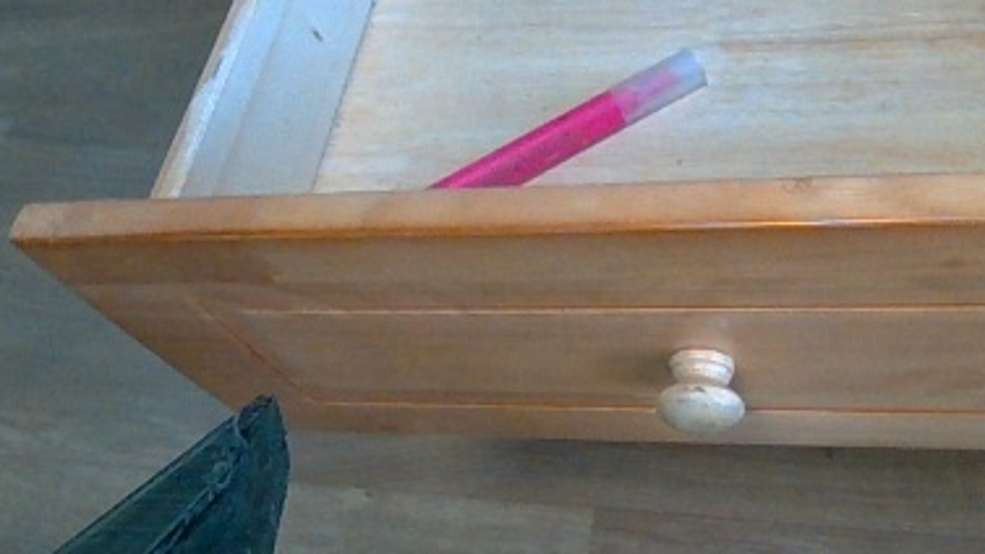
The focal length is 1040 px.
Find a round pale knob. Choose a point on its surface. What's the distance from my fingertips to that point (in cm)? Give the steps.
Where the fingertips would meet: at (689, 424), depth ≈ 10.0 cm
Round pale knob: at (701, 406), depth ≈ 28.4 cm
Ahead = object depth − fingertip depth = 28.4 − 10.0 = 18.4 cm
Right of the fingertips ≈ 1.8 cm
Down from the fingertips ≈ 3.6 cm
Distance = √(ahead² + right² + down²) = √(18.4² + 1.8² + 3.6²) = 18.8 cm
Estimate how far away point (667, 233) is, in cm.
24.3
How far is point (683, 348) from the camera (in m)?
0.294
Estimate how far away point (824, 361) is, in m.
0.290
